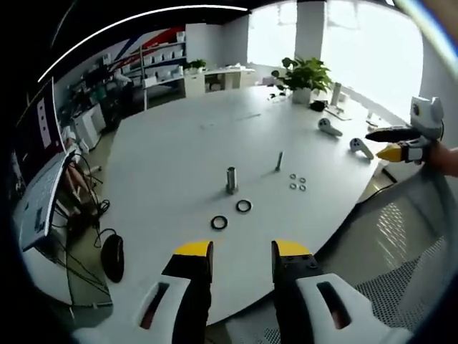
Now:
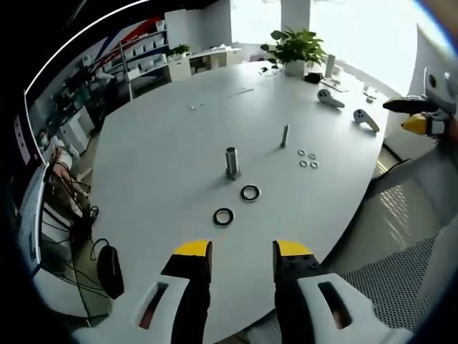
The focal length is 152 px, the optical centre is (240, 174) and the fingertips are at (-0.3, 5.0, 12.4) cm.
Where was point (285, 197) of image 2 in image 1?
[273, 212]
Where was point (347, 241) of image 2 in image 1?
[324, 258]
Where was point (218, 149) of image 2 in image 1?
[220, 167]
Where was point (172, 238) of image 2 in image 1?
[172, 239]
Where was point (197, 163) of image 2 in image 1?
[202, 177]
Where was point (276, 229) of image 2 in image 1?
[265, 237]
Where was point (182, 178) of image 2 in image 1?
[188, 188]
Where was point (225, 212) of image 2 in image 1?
[220, 219]
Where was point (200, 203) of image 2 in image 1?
[199, 211]
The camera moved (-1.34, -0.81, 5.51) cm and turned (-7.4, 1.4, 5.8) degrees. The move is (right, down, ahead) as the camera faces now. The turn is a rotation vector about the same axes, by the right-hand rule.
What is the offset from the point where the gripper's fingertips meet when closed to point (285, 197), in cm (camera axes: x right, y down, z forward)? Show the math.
Match in image 1: (273, 212)
Lens distortion: small
Without the rotation = (273, 212) rotated by (7.4, -1.4, -5.8) degrees = (271, 188)
Disparity in x = 271 - 285 = -14 px
Pixels from centre = 271 - 240 = 31 px
Depth = (focal length * move right - pixels from centre * move ahead) / disparity = (152 * (-1.34) - 31 * 5.51) / (-14) = (-203.68 - 170.81) / (-14) = -374.49 / (-14) = 26.7 cm
Right of the camera ≈ 8.1 cm
Down from the camera ≈ 4.1 cm
From the fingertips = (right, down, depth) - fingertips = (8.1, 4.1, 26.7) - (-0.3, 5.0, 12.4) = (8.4, -0.9, 14.3) cm
Between the fingers? no
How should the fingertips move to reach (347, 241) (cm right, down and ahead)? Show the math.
Match in image 1: (324, 258)
Lens distortion: too large to triangulate
Depth ≈ 20.1 cm
Right of the camera ≈ 18.8 cm
Down from the camera ≈ 11.7 cm
From the fingertips = (right, down, depth) - fingertips = (18.8, 11.7, 20.1) - (-0.3, 5.0, 12.4) = (19.1, 6.7, 7.7) cm
Between the fingers? no
